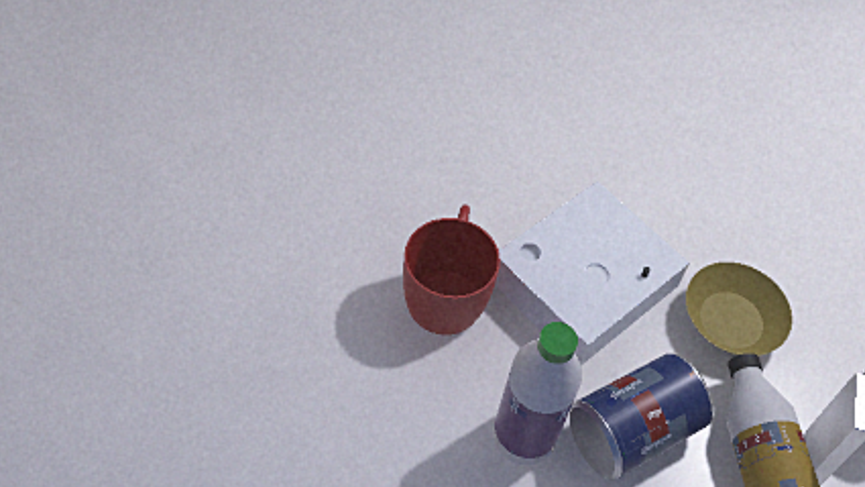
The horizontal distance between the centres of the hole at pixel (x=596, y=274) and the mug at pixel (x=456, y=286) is 0.14 m.
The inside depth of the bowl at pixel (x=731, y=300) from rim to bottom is 0.02 m.
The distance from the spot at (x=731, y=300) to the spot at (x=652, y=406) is 0.20 m.
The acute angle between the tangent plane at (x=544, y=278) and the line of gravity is 90°.
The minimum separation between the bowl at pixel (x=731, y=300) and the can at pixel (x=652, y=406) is 0.05 m.
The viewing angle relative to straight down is 35°.
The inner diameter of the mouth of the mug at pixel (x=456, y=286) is 0.08 m.
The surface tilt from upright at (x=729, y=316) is 90°.
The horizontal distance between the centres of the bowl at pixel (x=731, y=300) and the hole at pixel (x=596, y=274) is 0.15 m.
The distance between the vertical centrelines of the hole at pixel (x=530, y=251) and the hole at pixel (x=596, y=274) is 0.07 m.
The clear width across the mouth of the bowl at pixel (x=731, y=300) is 0.11 m.
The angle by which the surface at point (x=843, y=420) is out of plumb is 0°.
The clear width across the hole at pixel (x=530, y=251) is 0.02 m.
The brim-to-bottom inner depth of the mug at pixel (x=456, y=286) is 0.08 m.
